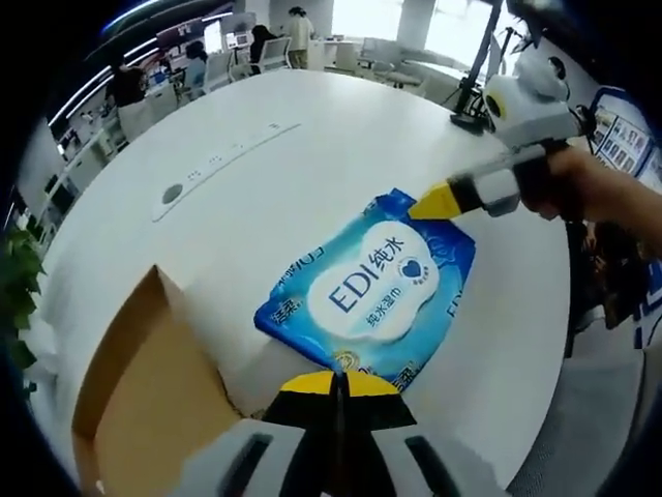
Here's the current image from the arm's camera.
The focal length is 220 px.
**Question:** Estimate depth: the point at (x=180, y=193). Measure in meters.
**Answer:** 0.242 meters

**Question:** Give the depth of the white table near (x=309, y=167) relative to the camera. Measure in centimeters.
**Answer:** 26.7 centimeters

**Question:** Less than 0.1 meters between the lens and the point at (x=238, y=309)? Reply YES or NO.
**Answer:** NO

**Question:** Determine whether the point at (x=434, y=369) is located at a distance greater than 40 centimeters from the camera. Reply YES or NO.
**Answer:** NO

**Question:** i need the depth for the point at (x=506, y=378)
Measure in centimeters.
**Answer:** 15.8 centimeters

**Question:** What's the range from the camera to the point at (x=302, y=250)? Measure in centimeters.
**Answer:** 20.9 centimeters

